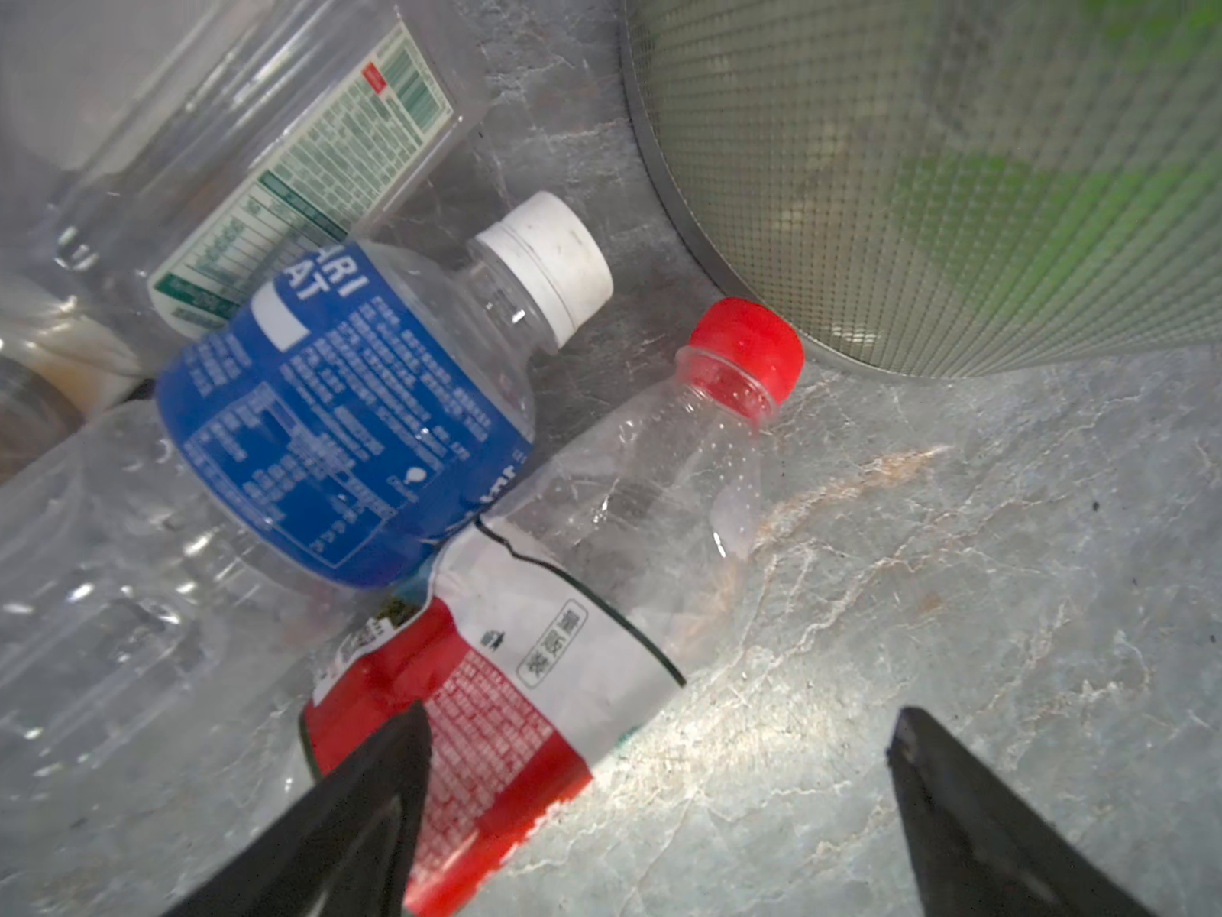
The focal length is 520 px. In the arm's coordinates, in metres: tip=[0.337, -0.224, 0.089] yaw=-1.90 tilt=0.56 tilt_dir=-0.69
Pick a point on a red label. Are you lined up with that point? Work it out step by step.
Red label: pixel (580, 604)
Spot straight below the gripper: (629, 717)
Gap right in the image ≈ -0.010 m
Gap up in the image ≈ 0.021 m
Image right, in the arm's axes = (cos(yaw), sin(yaw)) = (cos(-1.90), sin(-1.90)) = (-0.323, -0.946)
Image up, in the arm's axes = (-sin(yaw), cos(yaw)) = (0.946, -0.323)
Move = gap right * image right + gap up * image up = -0.010 * (-0.323, -0.946) + 0.021 * (0.946, -0.323) = (0.023, 0.003) m
Goal = tip + move = (0.337, -0.224) + (0.023, 0.003) = (0.360, -0.221) m
Distance to move = sqrt(0.023^2 + 0.003^2) = 0.023 m
Lined up (within 0.02 m)? 0.023 >= 0.02, so no
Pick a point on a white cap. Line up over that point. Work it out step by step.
White cap: pixel (551, 267)
Spot straight below the gripper: (629, 717)
Gap right in the image ≈ -0.016 m
Gap up in the image ≈ 0.092 m
Image right, in the arm's axes = (cos(yaw), sin(yaw)) = (cos(-1.90), sin(-1.90)) = (-0.323, -0.946)
Image up, in the arm's axes = (-sin(yaw), cos(yaw)) = (0.946, -0.323)
Move = gap right * image right + gap up * image up = -0.016 * (-0.323, -0.946) + 0.092 * (0.946, -0.323) = (0.092, -0.015) m
Goal = tip + move = (0.337, -0.224) + (0.092, -0.015) = (0.429, -0.239) m
Distance to move = sqrt(0.092^2 + (-0.015)^2) = 0.093 m
Lined up before the move (within 0.02 m)? 0.093 >= 0.02, so no
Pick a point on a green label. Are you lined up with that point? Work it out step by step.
Green label: pixel (341, 164)
Spot straight below the gripper: (629, 717)
Gap right in the image ≈ -0.061 m
Gap up in the image ≈ 0.110 m
Image right, in the arm's axes = (cos(yaw), sin(yaw)) = (cos(-1.90), sin(-1.90)) = (-0.323, -0.946)
Image up, in the arm's axes = (-sin(yaw), cos(yaw)) = (0.946, -0.323)
Move = gap right * image right + gap up * image up = -0.061 * (-0.323, -0.946) + 0.110 * (0.946, -0.323) = (0.124, 0.022) m
Goal = tip + move = (0.337, -0.224) + (0.124, 0.022) = (0.461, -0.202) m
Distance to move = sqrt(0.124^2 + 0.022^2) = 0.126 m
Lined up (within 0.02 m)? 0.126 >= 0.02, so no
